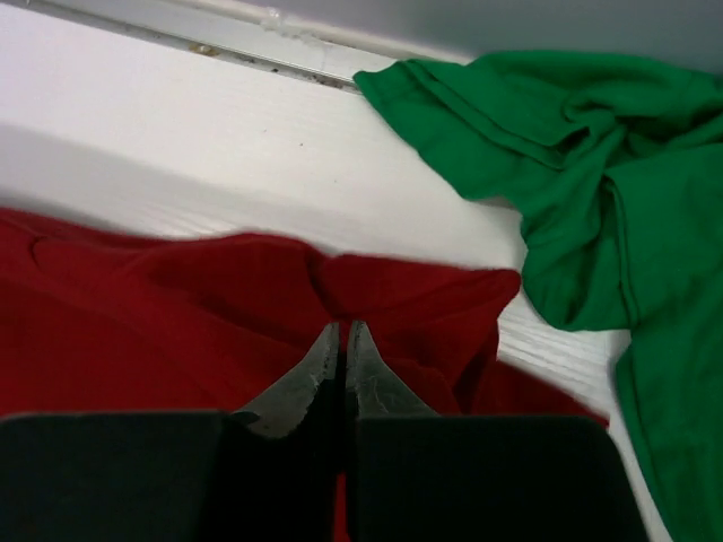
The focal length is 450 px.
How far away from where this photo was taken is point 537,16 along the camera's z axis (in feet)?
0.694

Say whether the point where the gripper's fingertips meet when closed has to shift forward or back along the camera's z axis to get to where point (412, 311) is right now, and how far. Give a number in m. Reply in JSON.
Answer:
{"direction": "forward", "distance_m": 0.077}

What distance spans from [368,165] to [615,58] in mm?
133

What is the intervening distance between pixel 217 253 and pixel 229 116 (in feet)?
0.308

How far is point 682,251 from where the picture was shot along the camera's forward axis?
0.199m

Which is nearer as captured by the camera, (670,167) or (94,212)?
(670,167)

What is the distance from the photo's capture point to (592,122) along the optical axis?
214 millimetres

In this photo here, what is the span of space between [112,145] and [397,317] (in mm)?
220

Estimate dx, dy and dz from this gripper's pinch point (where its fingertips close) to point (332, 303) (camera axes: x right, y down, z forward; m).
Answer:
(-0.011, -0.004, 0.087)

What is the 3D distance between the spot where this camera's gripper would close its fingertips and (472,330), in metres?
0.088

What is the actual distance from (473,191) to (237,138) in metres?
0.146

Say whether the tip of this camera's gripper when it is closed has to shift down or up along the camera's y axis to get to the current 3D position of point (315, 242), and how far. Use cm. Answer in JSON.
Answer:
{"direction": "up", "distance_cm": 3.8}

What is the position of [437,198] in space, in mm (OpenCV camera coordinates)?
(41, -42, 246)

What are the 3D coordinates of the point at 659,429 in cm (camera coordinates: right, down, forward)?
(13.7, 7.2, 20.4)

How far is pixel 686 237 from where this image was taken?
0.198 m

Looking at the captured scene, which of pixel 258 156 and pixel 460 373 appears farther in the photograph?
pixel 258 156

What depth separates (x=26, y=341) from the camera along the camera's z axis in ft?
0.849

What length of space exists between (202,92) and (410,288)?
7.19 inches

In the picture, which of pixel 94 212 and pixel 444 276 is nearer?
pixel 444 276

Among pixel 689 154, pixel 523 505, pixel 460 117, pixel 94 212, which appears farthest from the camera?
pixel 94 212

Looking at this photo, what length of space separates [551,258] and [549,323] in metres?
0.033

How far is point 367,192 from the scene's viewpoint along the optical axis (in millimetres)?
254

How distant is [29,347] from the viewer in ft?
0.846

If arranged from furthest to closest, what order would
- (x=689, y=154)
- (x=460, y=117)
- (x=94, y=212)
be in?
(x=94, y=212), (x=460, y=117), (x=689, y=154)

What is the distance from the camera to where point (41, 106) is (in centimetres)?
30.3

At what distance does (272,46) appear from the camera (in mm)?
277

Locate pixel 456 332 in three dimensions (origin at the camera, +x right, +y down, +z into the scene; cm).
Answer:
(4.5, 2.8, 21.5)
